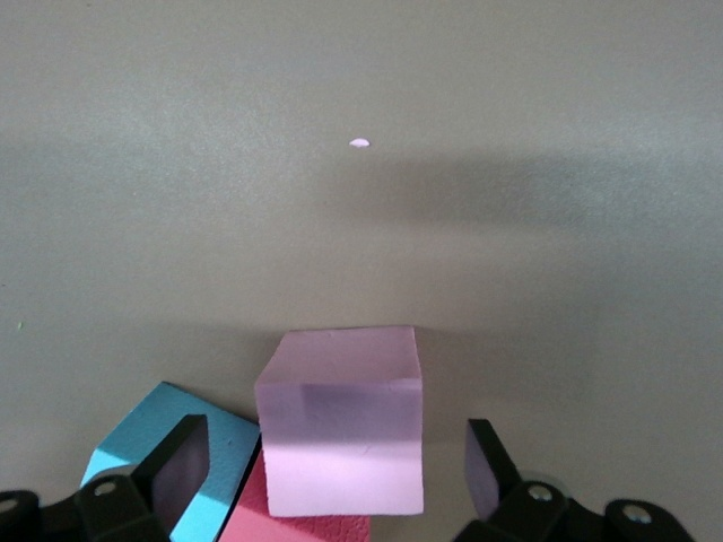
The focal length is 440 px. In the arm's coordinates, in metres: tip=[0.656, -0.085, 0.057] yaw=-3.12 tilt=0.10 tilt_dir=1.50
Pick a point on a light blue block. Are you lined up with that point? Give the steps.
Light blue block: pixel (149, 422)
Spot straight below the gripper: (338, 435)
Gap right in the picture ≈ -0.087 m
Gap up in the picture ≈ -0.009 m (as if seen from straight overhead; perspective puts the point's pixel above the landing spot)
Picture right, in the arm's axes = (cos(yaw), sin(yaw)) = (cos(-3.12), sin(-3.12)) = (-1.000, -0.022)
Picture up, in the arm's axes = (-sin(yaw), cos(yaw)) = (0.022, -1.000)
Move = gap right · picture right + gap up · picture up = -0.087 · (-1.000, -0.022) + (-0.009) · (0.022, -1.000) = (0.087, 0.011) m
Target = tip + move = (0.656, -0.085) + (0.087, 0.011) = (0.743, -0.074) m
Length of the move = √(0.087² + 0.011²) = 0.088 m
Lined up (within 0.02 m)? 0.088 ≥ 0.02, so no
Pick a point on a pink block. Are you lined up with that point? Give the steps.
Pink block: pixel (337, 390)
Spot straight below the gripper: (338, 435)
Gap right in the picture ≈ 0.000 m
Gap up in the picture ≈ 0.020 m
Picture right, in the arm's axes = (cos(yaw), sin(yaw)) = (cos(-3.12), sin(-3.12)) = (-1.000, -0.022)
Picture up, in the arm's axes = (-sin(yaw), cos(yaw)) = (0.022, -1.000)
Move = gap right · picture right + gap up · picture up = 0.000 · (-1.000, -0.022) + 0.020 · (0.022, -1.000) = (0.000, -0.020) m
Target = tip + move = (0.656, -0.085) + (0.000, -0.020) = (0.656, -0.105) m
Length of the move = √(0.000² + (-0.020)²) = 0.02000 m
Lined up (within 0.02 m)? 0.02000 ≥ 0.02, so no
